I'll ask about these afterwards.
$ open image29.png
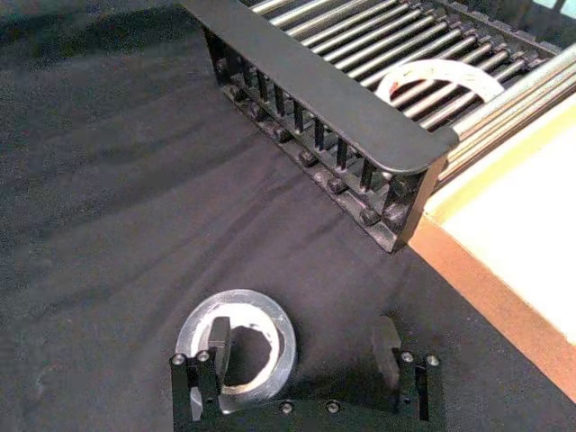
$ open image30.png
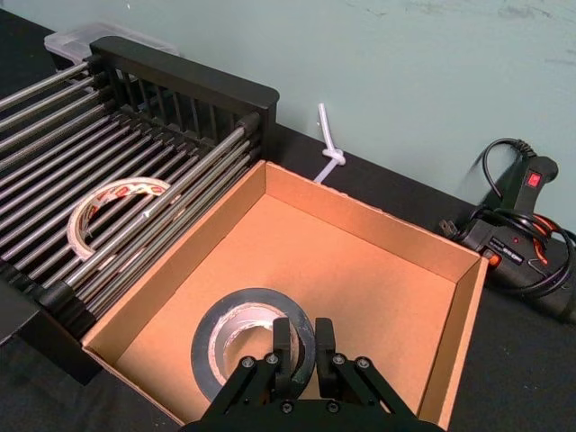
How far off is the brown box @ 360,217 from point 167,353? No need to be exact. 180 millimetres.
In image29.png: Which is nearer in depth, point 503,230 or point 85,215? Point 503,230.
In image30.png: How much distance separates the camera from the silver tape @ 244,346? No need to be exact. 247 millimetres.
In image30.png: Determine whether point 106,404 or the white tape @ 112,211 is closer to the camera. Point 106,404.
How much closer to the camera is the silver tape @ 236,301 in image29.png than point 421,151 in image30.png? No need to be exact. 164 millimetres.
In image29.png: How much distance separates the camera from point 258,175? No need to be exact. 260 millimetres.
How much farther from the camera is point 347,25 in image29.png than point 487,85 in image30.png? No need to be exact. 57 millimetres.
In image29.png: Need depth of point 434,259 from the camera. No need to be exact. 206 millimetres.
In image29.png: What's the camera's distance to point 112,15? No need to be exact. 414 millimetres.
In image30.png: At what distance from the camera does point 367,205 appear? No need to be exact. 289 millimetres.
